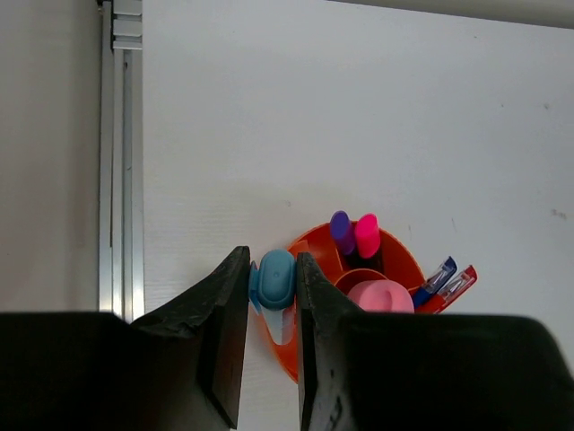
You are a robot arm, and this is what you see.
Q1. Give the depth of the spot at (x=0, y=156) relative to the camera. Answer in mm.
A1. ~346 millimetres

Q2. For this image, determine the depth of the spot at (x=443, y=136). Answer in mm.
A2. ~471 millimetres

Q3. Kindly provide the distance between the spot at (x=24, y=52) and the spot at (x=540, y=109). Answer in mm.
A3. ~678 millimetres

Q4. Which is the more distant of the spot at (x=273, y=183) and the spot at (x=439, y=317)?
A4. the spot at (x=273, y=183)

